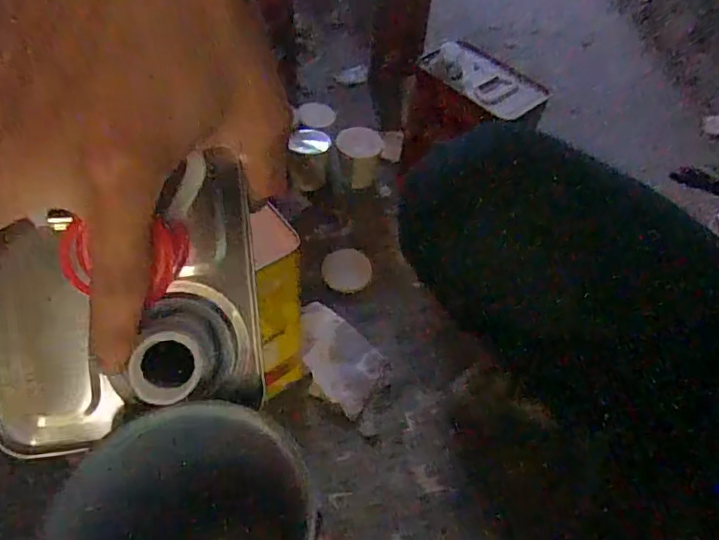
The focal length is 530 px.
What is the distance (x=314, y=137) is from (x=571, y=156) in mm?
387

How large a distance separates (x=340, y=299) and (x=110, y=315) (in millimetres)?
586

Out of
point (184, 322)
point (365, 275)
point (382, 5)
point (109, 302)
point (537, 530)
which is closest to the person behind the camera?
point (109, 302)

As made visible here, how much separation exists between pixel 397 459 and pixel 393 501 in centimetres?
4.9

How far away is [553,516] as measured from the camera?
0.613 metres

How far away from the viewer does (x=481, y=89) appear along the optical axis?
0.725 metres

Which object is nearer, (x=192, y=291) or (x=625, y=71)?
(x=192, y=291)

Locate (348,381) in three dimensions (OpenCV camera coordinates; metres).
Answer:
(-0.015, 0.146, 0.701)

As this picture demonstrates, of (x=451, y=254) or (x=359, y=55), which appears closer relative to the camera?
(x=451, y=254)

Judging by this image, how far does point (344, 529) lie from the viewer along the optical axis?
59.8 centimetres

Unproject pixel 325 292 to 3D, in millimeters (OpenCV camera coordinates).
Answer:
(-50, 33, 778)

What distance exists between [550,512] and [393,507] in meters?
0.180

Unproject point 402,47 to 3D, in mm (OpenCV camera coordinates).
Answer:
(85, -447, 1074)

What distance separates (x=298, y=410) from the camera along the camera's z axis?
66.4 cm

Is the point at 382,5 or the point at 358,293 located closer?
the point at 358,293

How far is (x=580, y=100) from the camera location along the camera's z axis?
69.9 centimetres

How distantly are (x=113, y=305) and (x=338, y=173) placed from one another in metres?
0.706

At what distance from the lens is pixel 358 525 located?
1.981 feet

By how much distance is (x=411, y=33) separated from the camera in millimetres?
1071

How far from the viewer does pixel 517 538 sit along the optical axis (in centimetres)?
60.0

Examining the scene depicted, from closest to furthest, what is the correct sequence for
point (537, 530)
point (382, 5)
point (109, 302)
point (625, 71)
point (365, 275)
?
point (109, 302) → point (537, 530) → point (625, 71) → point (365, 275) → point (382, 5)

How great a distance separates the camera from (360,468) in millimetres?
643

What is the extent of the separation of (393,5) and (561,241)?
21.90 inches
